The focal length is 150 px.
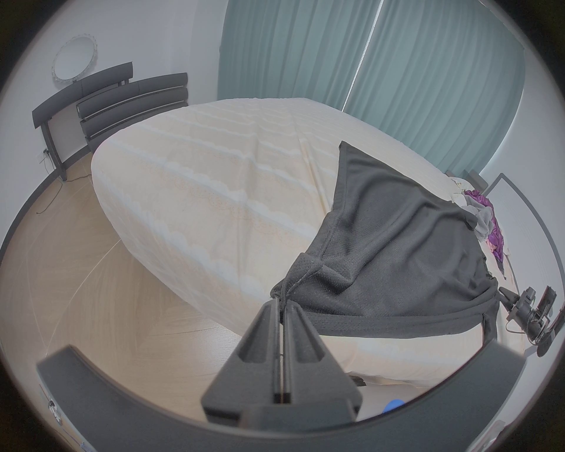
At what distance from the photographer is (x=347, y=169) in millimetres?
248

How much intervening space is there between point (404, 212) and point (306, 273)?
0.191 metres

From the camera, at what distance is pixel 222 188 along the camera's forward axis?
16.8 cm

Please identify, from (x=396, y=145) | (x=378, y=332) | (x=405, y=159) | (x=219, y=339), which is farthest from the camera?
(x=396, y=145)

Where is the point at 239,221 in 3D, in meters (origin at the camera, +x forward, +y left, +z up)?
(0.148, 0.043, 0.005)

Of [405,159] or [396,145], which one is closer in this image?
[405,159]

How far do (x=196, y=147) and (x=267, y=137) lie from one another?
0.141 m

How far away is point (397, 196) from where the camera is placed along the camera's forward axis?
0.709ft

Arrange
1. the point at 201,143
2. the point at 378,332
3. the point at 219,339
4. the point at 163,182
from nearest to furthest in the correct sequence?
the point at 378,332 < the point at 163,182 < the point at 201,143 < the point at 219,339

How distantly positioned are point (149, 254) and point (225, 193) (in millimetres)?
177

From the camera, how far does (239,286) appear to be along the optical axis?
0.408 feet

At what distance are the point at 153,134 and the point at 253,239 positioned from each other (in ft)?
1.039

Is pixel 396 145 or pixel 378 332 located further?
pixel 396 145

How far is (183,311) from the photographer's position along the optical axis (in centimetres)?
40.4

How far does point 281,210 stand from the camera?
6.63 inches

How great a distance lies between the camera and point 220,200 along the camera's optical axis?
15.8 cm

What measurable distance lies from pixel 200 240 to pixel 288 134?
0.991 feet

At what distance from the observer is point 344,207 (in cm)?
17.8

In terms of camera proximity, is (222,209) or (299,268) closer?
(299,268)

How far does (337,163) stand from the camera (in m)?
0.276

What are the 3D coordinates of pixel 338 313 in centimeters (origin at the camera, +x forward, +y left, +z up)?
(11.3, -4.7, -7.3)

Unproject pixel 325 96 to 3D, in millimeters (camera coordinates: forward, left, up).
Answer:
(1223, -430, 1313)

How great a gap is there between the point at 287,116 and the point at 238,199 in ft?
1.409
